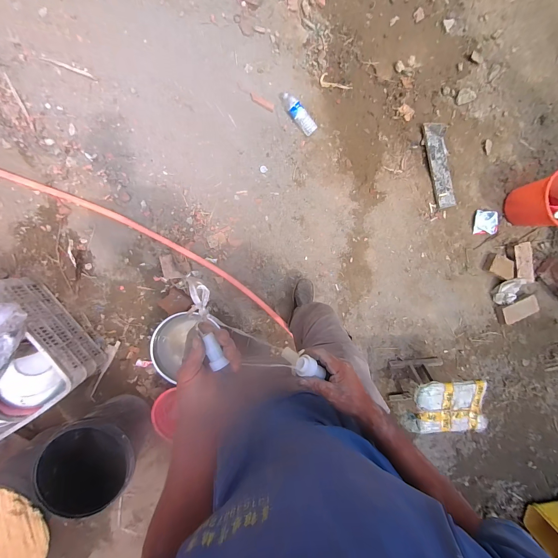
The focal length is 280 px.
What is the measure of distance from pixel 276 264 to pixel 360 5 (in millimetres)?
1351

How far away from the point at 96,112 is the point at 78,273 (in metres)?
0.705

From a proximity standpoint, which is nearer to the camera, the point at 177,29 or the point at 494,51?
the point at 177,29

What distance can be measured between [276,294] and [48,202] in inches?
41.85

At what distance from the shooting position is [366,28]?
54.48 inches

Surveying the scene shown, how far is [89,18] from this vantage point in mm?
1128

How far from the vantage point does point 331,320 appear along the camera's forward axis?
2.676 feet

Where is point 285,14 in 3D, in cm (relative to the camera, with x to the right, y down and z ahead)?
(2.9, -122.4, 127.6)

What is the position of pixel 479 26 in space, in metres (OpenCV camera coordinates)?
(1.032, -1.305, 1.424)

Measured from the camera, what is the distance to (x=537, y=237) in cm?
155.3

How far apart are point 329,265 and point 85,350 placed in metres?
1.161

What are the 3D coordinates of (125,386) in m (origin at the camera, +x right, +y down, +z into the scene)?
(-0.707, 0.494, 1.275)

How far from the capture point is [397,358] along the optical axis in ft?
4.756

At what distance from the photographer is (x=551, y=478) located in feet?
5.263

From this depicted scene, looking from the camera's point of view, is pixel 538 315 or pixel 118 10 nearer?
pixel 118 10

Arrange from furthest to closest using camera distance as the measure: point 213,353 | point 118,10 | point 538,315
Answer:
point 538,315
point 118,10
point 213,353

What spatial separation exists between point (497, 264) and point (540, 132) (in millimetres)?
769

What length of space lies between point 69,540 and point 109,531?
159mm

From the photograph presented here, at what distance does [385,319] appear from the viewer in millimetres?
1443

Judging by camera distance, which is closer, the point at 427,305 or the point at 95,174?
the point at 95,174

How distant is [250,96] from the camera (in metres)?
1.265

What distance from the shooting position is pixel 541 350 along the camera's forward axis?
5.222 ft

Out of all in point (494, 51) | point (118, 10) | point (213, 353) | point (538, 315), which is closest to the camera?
point (213, 353)
